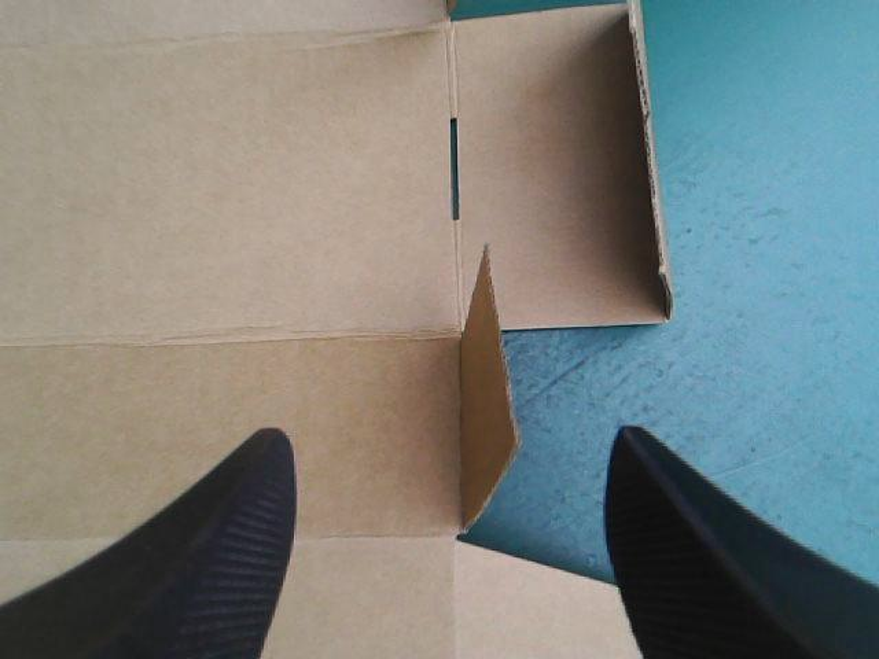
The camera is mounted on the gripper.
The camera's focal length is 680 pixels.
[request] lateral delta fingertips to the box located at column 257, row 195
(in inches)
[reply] 3.9 in left.
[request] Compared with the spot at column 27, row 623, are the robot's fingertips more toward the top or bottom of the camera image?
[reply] The robot's fingertips are nearer the top of the camera image than the spot at column 27, row 623.
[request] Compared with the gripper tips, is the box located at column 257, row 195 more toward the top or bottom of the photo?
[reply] The box located at column 257, row 195 is nearer the top of the photo than the gripper tips.
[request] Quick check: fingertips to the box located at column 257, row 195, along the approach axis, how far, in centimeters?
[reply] Looks like 25.3 cm.
